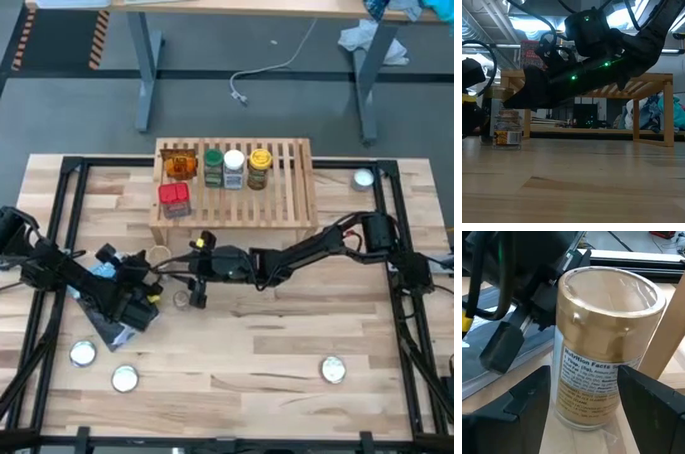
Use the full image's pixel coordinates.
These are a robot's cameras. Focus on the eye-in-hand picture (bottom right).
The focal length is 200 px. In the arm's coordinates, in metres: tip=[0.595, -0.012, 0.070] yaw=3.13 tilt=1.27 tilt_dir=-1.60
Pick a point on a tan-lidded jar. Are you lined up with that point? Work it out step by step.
Tan-lidded jar: pixel (601, 348)
Where the gripper would land if lowered vertically: (573, 440)
Gap right in the image: about 0.007 m
Gap up in the image: about 0.009 m
Image right, in the arm's axes = (cos(yaw), sin(yaw)) = (cos(3.13), sin(3.13)) = (-1.000, 0.012)
Image up, in the arm's axes = (-sin(yaw), cos(yaw)) = (-0.012, -1.000)
Move = gap right * image right + gap up * image up = 0.007 * (-1.000, 0.012) + 0.009 * (-0.012, -1.000) = (-0.007, -0.009) m
Goal = tip + move = (0.595, -0.012) + (-0.007, -0.009) = (0.588, -0.021) m
Length of the move = sqrt((-0.007)^2 + (-0.009)^2) = 0.011 m
Lined up (within 0.02 m)? 0.011 < 0.02, so yes
